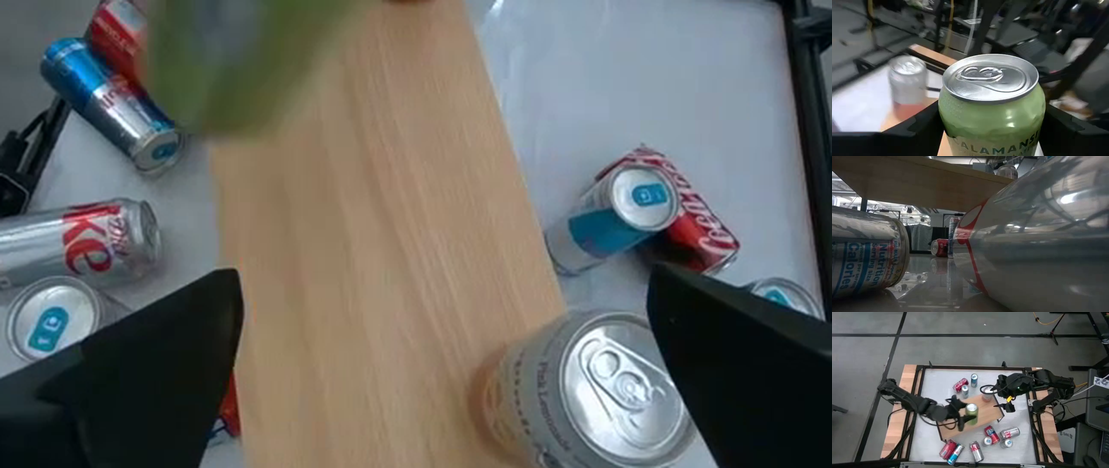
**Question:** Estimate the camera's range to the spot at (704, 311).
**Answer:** 9.5 cm

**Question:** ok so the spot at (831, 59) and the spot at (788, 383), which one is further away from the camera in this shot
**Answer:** the spot at (831, 59)

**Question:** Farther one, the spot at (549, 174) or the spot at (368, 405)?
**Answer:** the spot at (549, 174)

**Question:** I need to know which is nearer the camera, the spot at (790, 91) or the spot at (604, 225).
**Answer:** the spot at (604, 225)

